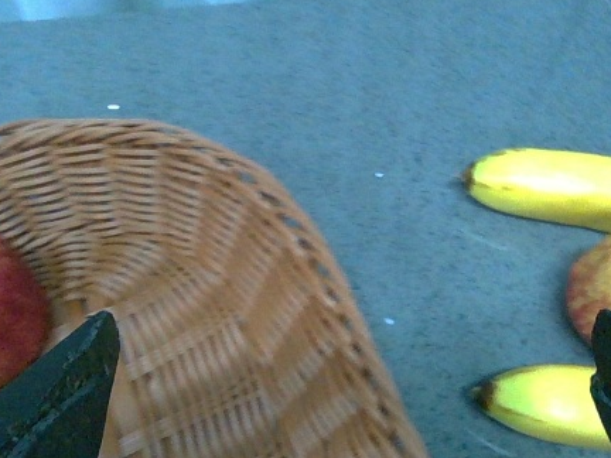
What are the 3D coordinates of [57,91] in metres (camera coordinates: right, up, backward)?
(-0.170, 0.095, -0.379)

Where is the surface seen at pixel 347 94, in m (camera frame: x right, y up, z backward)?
(0.029, 0.095, -0.392)

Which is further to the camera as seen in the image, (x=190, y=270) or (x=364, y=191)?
(x=364, y=191)

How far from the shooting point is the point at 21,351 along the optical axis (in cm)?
23.3

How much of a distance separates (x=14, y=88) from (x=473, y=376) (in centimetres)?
34.3

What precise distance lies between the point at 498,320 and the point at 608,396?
21.0 cm

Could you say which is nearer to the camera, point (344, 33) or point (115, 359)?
point (115, 359)

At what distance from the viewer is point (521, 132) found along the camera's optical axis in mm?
379

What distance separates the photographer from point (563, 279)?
0.315 m

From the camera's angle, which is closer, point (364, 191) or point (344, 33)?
point (364, 191)

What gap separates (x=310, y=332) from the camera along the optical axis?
232 millimetres

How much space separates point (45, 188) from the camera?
0.277 m

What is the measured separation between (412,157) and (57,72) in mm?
254

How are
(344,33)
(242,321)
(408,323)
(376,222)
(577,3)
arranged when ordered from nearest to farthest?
(242,321), (408,323), (376,222), (344,33), (577,3)

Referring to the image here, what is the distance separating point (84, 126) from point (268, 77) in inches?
6.39

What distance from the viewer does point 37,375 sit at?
81 millimetres

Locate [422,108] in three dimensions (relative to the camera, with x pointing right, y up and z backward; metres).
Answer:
(0.080, 0.084, -0.388)

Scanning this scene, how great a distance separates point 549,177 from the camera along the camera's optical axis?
313 millimetres

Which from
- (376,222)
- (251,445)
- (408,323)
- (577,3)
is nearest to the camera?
(251,445)

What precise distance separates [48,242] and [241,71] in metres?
0.186

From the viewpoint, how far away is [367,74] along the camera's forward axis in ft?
1.333

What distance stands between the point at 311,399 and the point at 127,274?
0.117 metres

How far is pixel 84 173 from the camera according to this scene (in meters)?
0.278
